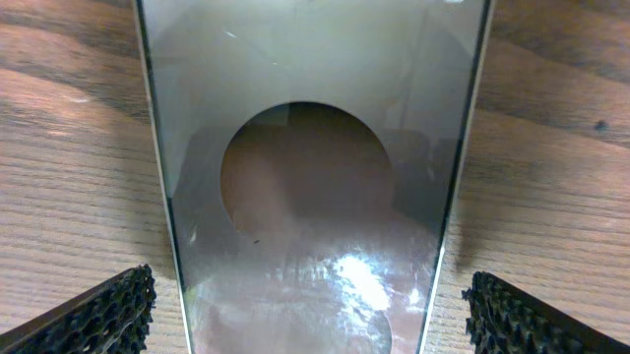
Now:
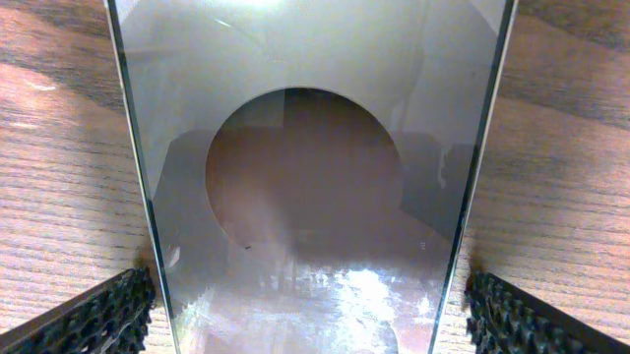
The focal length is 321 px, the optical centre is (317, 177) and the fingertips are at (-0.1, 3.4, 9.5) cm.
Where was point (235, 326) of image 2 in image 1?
[243, 315]
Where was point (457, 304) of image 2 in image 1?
[446, 296]
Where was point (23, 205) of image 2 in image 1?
[54, 204]
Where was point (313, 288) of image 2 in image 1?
[314, 279]
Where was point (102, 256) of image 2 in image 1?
[123, 251]
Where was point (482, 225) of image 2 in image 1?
[467, 224]
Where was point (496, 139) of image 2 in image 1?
[477, 146]
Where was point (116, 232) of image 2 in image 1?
[136, 229]
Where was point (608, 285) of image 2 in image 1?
[583, 279]
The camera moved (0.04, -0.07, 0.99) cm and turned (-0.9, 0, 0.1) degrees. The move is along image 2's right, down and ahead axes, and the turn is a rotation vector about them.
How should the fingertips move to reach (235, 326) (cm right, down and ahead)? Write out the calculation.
In image 1: (243, 315)
Lens distortion: small
Corrected for the turn = (243, 315) rotated by (0.9, 0, -0.1) degrees = (244, 309)
Shift in y = 309 − 326 = -17 px
Pixels from centre = 309 − 177 = 132 px
Depth = (focal length × move down − pixels from centre × move ahead) ÷ shift = (321 × (-0.07) − 132 × 0.99) ÷ (-17) = (-22.47 − 130.68) ÷ (-17) = -153.15 ÷ (-17) = 9.0 cm
Right of the camera = (x − centre x) × depth ÷ focal length = (235 − 317) × 9.0 ÷ 321 = -2.3 cm
Down from the camera = (y − centre y) × depth ÷ focal length = (326 − 177) × 9.0 ÷ 321 = 4.2 cm
From the fingertips = (right, down, depth) − fingertips = (-2.3, 4.2, 9.0) − (-0.1, 3.4, 9.5) = (-2.2, 0.8, -0.5) cm
Between the fingers? maybe
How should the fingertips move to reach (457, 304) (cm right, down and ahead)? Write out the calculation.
In image 1: (446, 296)
Lens distortion: small
Corrected for the turn = (446, 296) rotated by (0.9, 0, -0.1) degrees = (445, 290)
Shift in y = 290 − 304 = -14 px
Pixels from centre = 290 − 177 = 113 px
Depth = (focal length × move down − pixels from centre × move ahead) ÷ shift = (321 × (-0.07) − 113 × 0.99) ÷ (-14) = (-22.47 − 111.87) ÷ (-14) = -134.34 ÷ (-14) = 9.6 cm
Right of the camera = (x − centre x) × depth ÷ focal length = (457 − 317) × 9.6 ÷ 321 = 4.2 cm
Down from the camera = (y − centre y) × depth ÷ focal length = (304 − 177) × 9.6 ÷ 321 = 3.8 cm
From the fingertips = (right, down, depth) − fingertips = (4.2, 3.8, 9.6) − (-0.1, 3.4, 9.5) = (4.3, 0.4, 0.1) cm
Between the fingers? maybe
